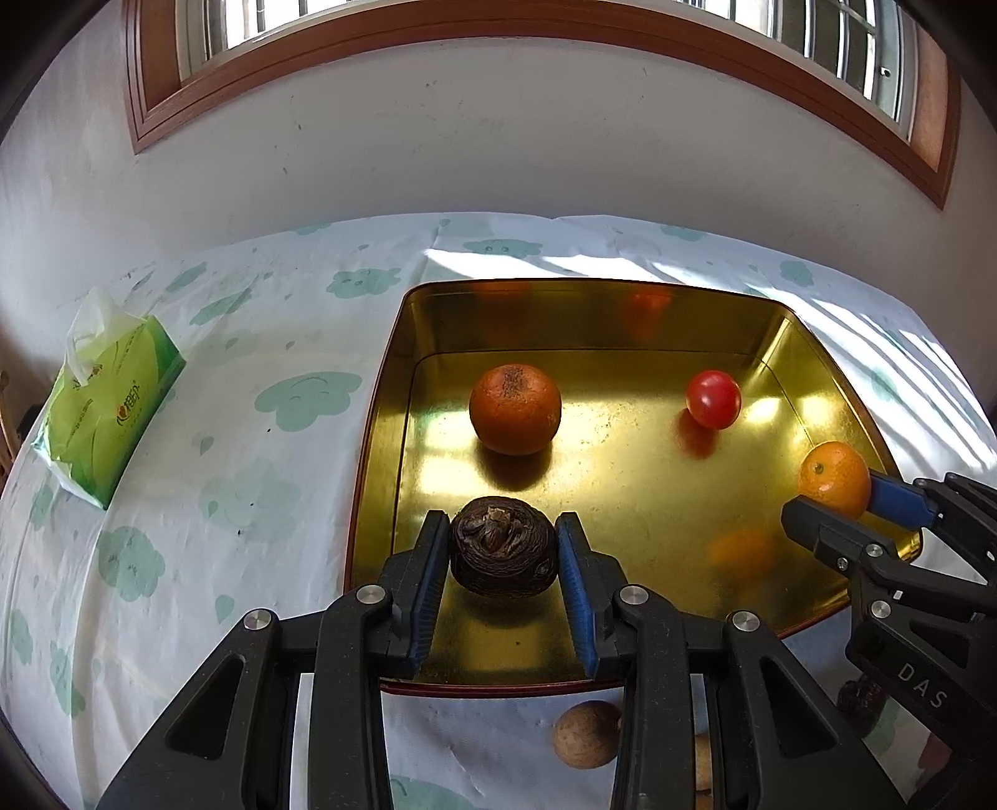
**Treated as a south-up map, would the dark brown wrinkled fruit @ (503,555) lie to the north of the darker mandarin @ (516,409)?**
yes

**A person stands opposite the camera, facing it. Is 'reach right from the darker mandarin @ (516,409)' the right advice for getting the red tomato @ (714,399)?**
no

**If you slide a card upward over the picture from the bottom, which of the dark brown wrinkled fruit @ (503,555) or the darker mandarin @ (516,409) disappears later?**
the darker mandarin

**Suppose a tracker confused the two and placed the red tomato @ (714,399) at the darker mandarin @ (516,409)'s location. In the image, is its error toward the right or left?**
left

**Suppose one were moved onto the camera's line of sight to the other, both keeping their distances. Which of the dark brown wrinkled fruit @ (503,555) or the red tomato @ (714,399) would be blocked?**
the red tomato

